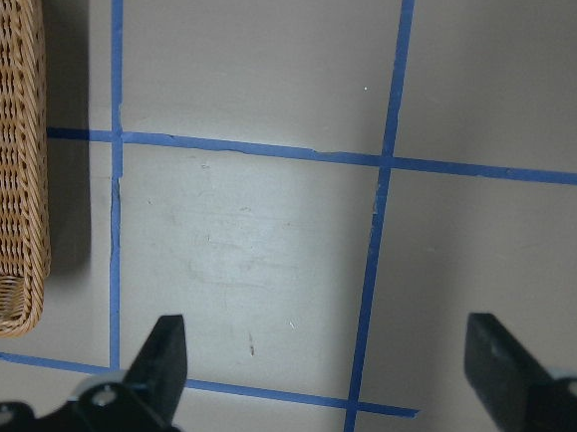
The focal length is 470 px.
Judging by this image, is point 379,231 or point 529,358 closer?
point 529,358

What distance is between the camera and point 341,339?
0.44 metres

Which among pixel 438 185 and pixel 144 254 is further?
pixel 144 254

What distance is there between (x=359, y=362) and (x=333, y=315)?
5.4 cm

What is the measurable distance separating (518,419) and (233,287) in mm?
350

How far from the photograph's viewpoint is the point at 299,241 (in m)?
0.42

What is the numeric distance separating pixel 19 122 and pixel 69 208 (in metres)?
0.09

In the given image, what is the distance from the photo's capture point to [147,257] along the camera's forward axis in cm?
43.9

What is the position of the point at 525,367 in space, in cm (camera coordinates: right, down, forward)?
(5.6, 3.6, 11.0)

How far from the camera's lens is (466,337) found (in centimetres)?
14.5

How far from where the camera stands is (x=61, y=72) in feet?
1.34

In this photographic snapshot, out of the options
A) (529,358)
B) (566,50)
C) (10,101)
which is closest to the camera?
(529,358)

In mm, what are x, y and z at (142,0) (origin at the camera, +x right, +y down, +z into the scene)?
(-122, -180, 387)

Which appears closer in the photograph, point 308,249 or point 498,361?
point 498,361

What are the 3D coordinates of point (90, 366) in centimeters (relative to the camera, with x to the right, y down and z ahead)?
(-20.0, 15.2, 47.2)

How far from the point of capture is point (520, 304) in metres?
0.41

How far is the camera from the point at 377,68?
0.38m

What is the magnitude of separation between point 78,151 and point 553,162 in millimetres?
412

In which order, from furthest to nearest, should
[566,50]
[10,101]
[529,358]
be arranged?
[10,101] > [566,50] > [529,358]

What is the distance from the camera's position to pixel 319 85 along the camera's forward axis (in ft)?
1.28

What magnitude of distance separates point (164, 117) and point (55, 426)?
34.2 centimetres

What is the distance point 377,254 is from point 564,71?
211mm

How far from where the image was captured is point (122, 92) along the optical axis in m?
0.41
